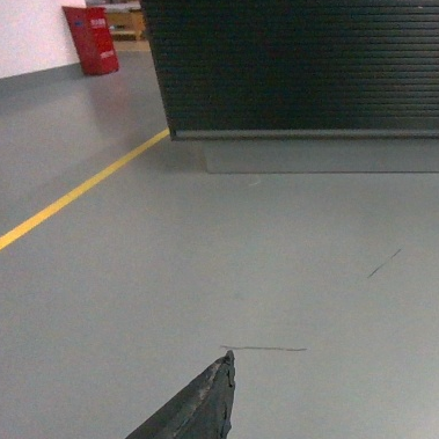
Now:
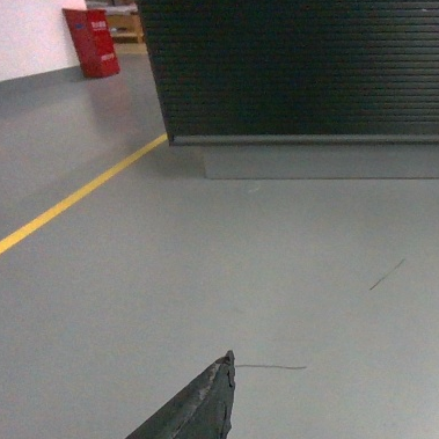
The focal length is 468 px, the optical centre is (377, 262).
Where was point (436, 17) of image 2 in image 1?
[432, 14]
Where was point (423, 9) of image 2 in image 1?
[419, 6]
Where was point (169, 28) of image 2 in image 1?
[171, 25]
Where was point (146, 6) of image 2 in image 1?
[149, 3]
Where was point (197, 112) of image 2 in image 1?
[198, 108]
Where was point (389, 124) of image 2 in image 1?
[387, 119]
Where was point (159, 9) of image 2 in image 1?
[161, 6]
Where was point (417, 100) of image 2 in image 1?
[414, 95]
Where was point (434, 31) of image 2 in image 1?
[430, 28]
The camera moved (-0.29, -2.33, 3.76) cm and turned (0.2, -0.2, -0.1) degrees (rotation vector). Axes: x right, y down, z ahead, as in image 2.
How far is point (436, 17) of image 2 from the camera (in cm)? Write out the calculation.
In image 1: (432, 14)
Lens distortion: small
Corrected for the turn = (432, 14) rotated by (-0.2, 0.2, 0.1) degrees = (434, 16)
Disparity in x = 434 - 436 = -2 px, too small to triangulate
Depth by eye ~ 147.1 cm
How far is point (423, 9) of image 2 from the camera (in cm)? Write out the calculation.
In image 1: (419, 6)
Lens distortion: small
Corrected for the turn = (419, 6) rotated by (-0.2, 0.2, 0.1) degrees = (421, 8)
Disparity in x = 421 - 423 = -2 px, too small to triangulate
Depth by eye ~ 146.0 cm
